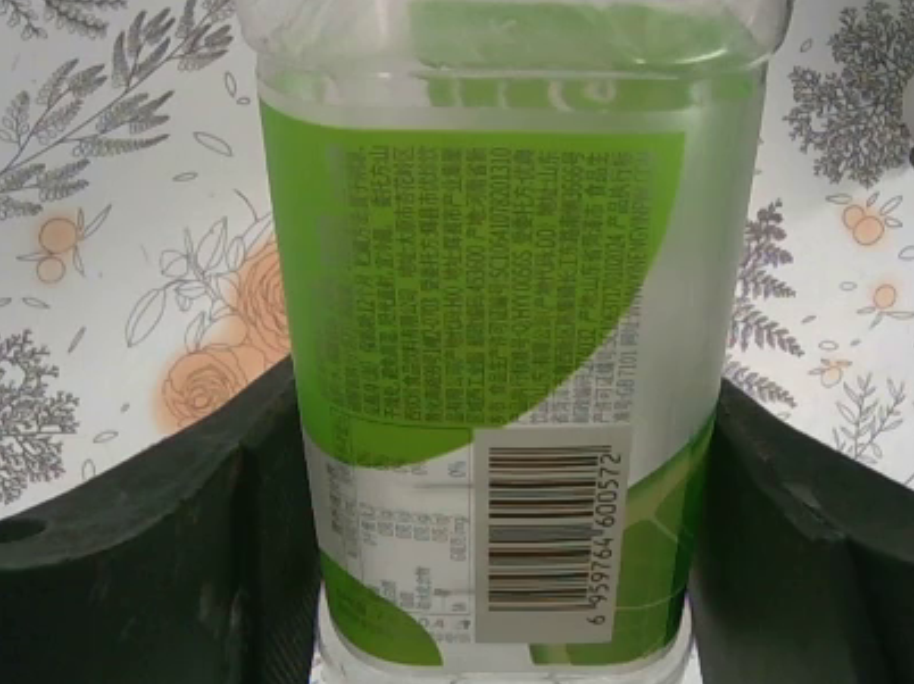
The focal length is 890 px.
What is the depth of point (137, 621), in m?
0.069
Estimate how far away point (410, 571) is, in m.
0.105
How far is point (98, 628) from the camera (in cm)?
6.4
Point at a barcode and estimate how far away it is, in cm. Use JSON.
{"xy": [555, 485], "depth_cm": 9.9}
